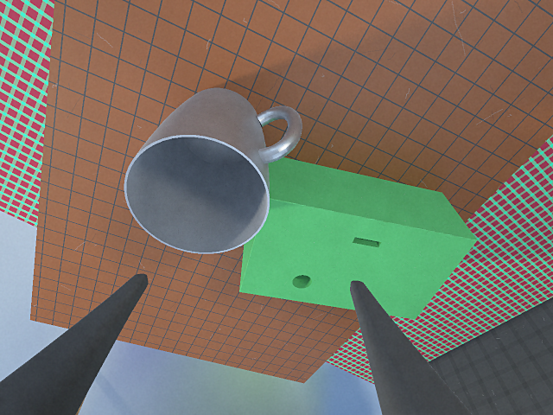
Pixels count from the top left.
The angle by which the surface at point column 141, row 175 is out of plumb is 2°.
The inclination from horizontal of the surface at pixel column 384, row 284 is 0°.
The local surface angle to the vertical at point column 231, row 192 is 5°.
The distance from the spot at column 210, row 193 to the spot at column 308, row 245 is 9.4 centimeters.
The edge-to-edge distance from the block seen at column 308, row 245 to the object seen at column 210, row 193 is 0.5 centimeters.
